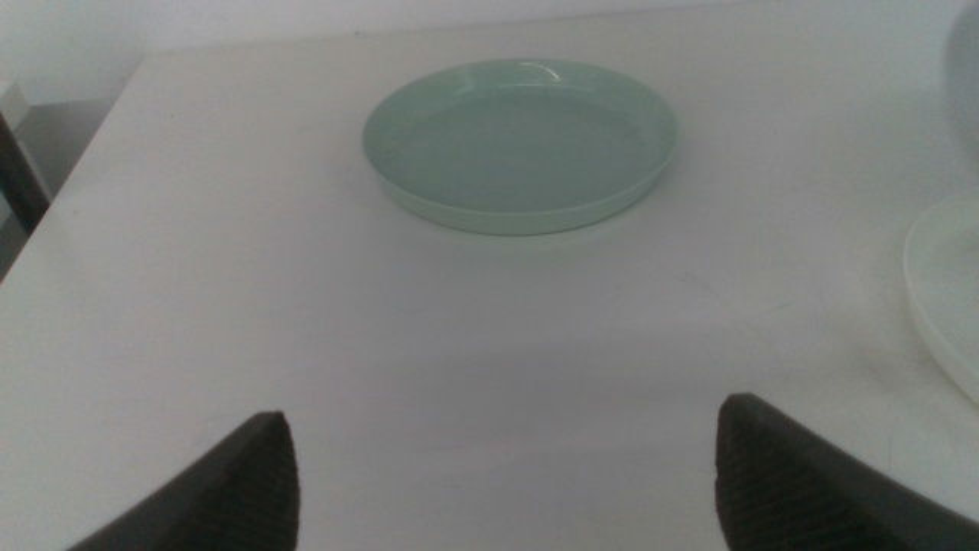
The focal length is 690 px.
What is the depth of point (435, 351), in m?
0.30
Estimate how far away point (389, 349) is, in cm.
30.4
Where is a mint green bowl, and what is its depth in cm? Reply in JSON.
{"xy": [520, 141], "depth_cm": 43.5}
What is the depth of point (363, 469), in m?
0.26
